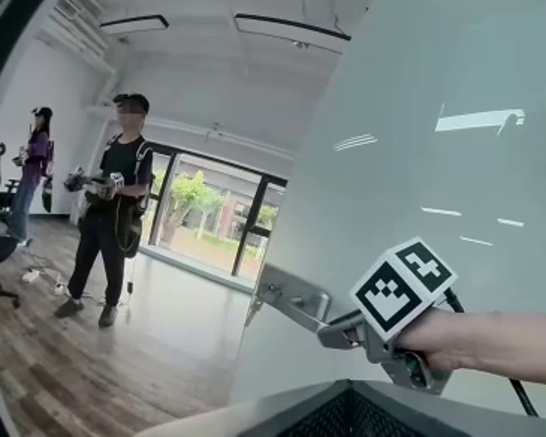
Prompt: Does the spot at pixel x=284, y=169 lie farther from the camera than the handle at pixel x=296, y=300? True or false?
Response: True.

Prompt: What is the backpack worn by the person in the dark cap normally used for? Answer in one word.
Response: Carrying

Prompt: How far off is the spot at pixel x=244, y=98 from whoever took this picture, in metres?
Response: About 3.45 meters from the camera.

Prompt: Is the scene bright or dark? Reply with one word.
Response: Bright

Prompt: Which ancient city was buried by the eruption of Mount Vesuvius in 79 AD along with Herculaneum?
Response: Pompeii was buried along with Herculaneum in that eruption.

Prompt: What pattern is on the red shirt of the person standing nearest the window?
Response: The shirt is black, not red.

